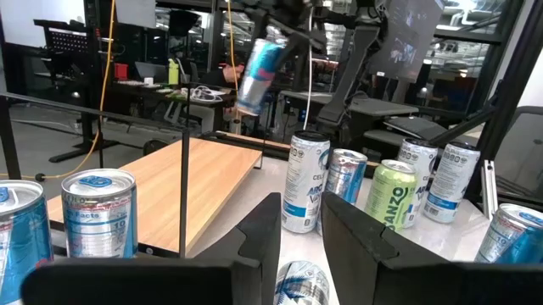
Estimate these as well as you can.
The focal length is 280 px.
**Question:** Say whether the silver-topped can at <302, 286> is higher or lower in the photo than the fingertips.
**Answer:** lower

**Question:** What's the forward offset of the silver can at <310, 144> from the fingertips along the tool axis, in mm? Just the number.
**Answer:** 265

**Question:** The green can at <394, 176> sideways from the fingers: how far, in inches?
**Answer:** right by 6.9

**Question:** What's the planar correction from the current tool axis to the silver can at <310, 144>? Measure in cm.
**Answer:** right by 3.9 / down by 6.0

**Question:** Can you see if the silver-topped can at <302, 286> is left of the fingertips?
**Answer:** no

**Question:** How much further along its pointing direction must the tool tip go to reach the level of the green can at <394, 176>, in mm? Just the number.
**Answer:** 291

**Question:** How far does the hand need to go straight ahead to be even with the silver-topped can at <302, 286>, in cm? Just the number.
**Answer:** 9.6

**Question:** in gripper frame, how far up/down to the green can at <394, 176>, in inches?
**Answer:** down by 4.7

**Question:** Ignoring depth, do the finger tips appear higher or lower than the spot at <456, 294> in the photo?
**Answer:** higher

